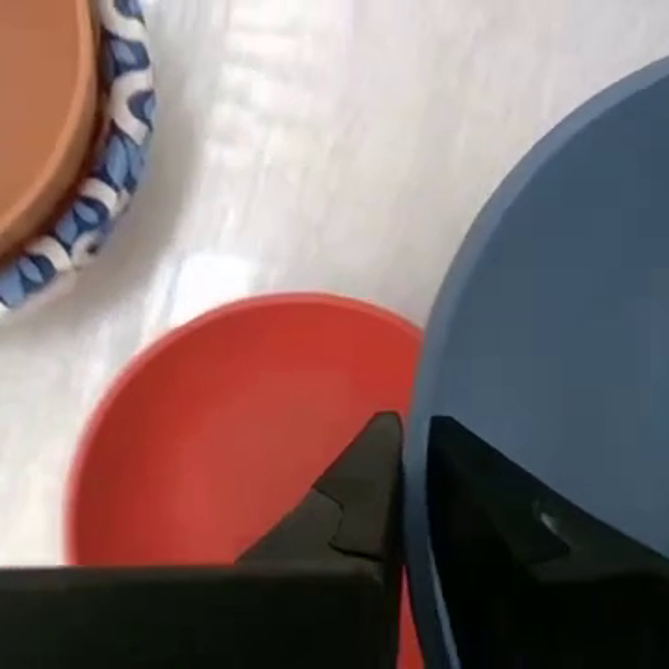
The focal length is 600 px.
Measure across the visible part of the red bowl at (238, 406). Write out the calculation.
Physical span: about 11.8 cm
Opposite edges: (69, 558), (365, 304)
Apparent span = sqrt((365 - 69)^2 + (558 - 304)^2) = 390 px
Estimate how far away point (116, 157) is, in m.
0.197
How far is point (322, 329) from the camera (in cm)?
20.6
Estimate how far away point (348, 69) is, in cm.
27.3
